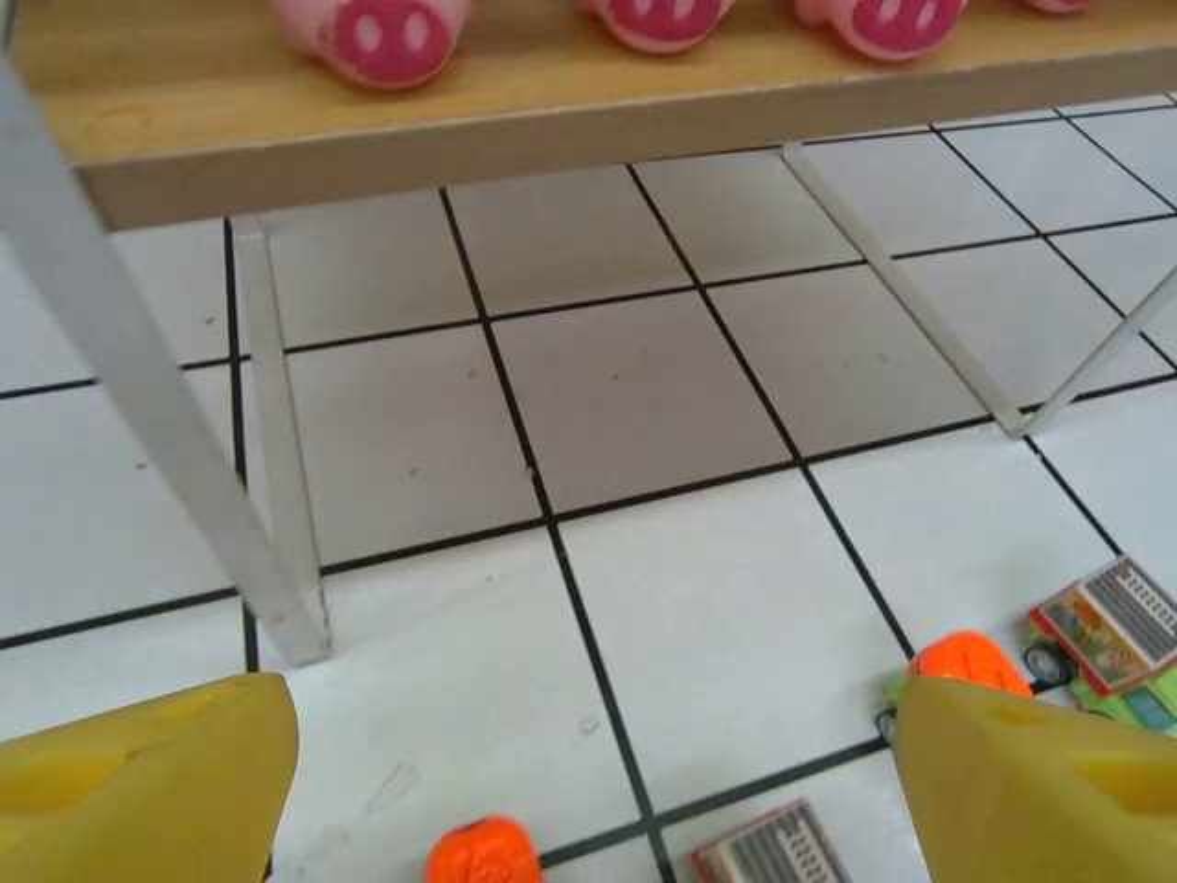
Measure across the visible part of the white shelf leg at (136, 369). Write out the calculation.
Physical size ~ 1.2 cm
Edge pixels: (105, 388), (169, 351)
Size in pixels = sqrt((169 - 105)**2 + (388 - 351)**2) = 74 px
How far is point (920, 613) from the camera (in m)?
0.245
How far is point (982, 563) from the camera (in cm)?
25.9
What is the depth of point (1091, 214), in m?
0.398
